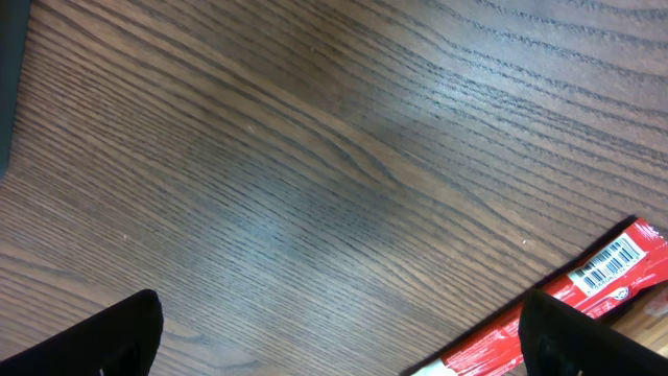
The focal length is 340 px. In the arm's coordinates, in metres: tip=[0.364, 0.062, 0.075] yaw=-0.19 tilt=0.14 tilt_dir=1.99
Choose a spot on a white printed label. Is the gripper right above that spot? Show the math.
White printed label: pixel (618, 257)
Where the gripper would land: (346, 201)
Offset right in the picture ~ 0.134 m
Offset up in the picture ~ -0.021 m
Picture right, in the arm's axes = (cos(yaw), sin(yaw)) = (cos(-0.19), sin(-0.19)) = (0.982, -0.189)
Picture up, in the arm's axes = (-sin(yaw), cos(yaw)) = (0.189, 0.982)
Move = offset right * picture right + offset up * picture up = 0.134 * (0.982, -0.189) + (-0.021) * (0.189, 0.982) = (0.128, -0.046) m
Goal = tip + move = (0.364, 0.062) + (0.128, -0.046) = (0.492, 0.016) m
Distance to move = sqrt(0.128**2 + (-0.046)**2) = 0.136 m
Lined up (within 0.02 m)? 0.136 >= 0.02, so no
